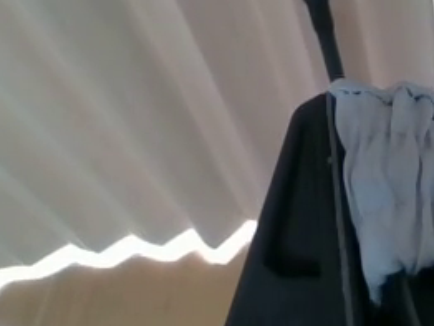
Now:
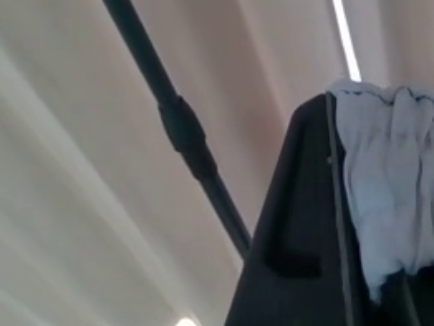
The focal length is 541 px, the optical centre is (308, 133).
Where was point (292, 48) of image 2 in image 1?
out of view
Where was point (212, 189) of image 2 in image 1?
[327, 43]
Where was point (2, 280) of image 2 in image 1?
[96, 179]
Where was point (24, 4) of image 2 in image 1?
out of view
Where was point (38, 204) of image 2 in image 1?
[140, 101]
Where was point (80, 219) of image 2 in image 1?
[172, 118]
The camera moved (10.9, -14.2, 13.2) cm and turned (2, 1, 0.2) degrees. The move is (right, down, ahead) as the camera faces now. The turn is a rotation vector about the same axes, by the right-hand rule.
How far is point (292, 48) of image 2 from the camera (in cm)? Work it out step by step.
Match in image 1: out of view, so can't triangulate
Depth ~ 67.2 cm
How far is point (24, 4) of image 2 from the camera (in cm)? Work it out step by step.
Match in image 1: out of view, so can't triangulate
Depth ~ 60.3 cm
